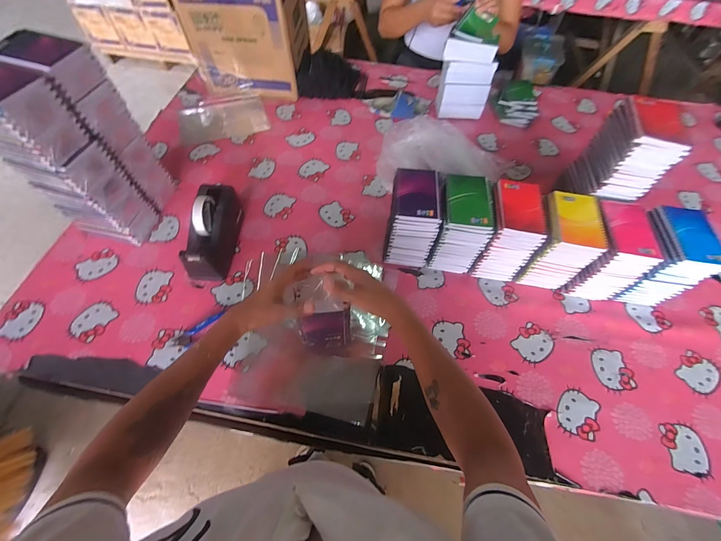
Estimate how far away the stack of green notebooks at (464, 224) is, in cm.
68.1
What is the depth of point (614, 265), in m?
0.61
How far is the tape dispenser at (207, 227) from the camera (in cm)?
68.9
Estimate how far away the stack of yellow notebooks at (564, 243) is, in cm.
66.7
